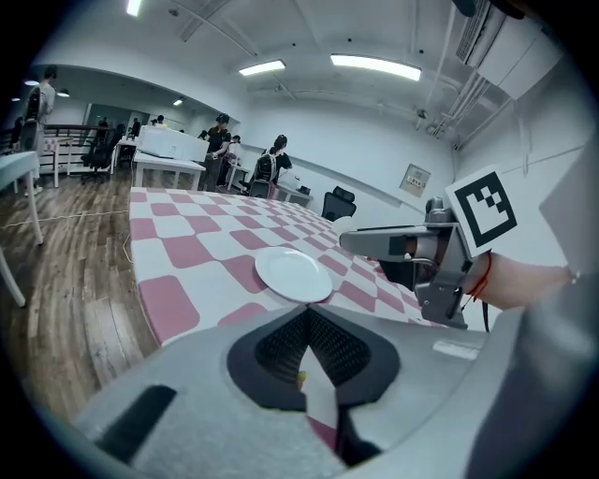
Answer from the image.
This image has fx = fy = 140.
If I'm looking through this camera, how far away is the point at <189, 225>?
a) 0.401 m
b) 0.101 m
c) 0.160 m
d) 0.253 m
d

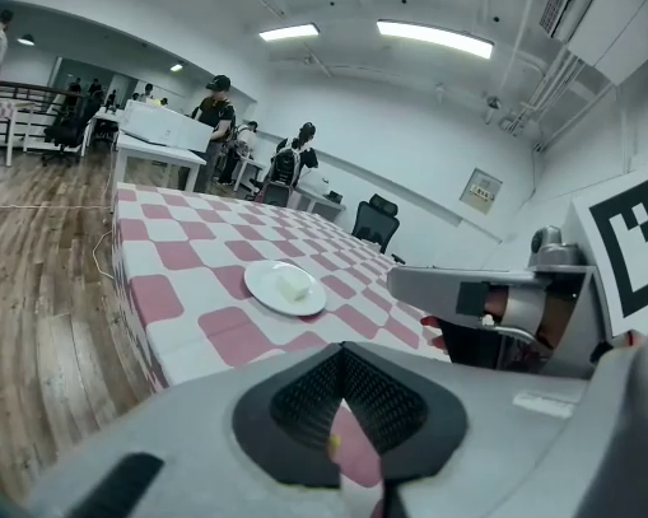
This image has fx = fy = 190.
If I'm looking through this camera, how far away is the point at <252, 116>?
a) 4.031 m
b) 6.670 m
a

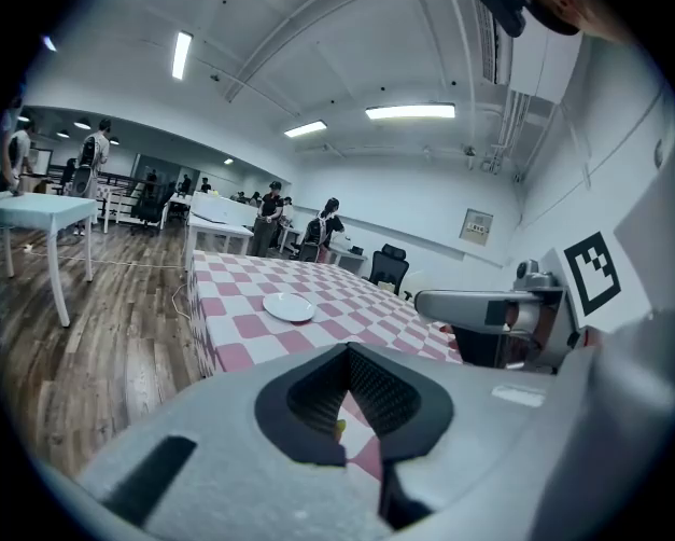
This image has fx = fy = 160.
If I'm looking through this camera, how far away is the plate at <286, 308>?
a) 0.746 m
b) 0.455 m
b

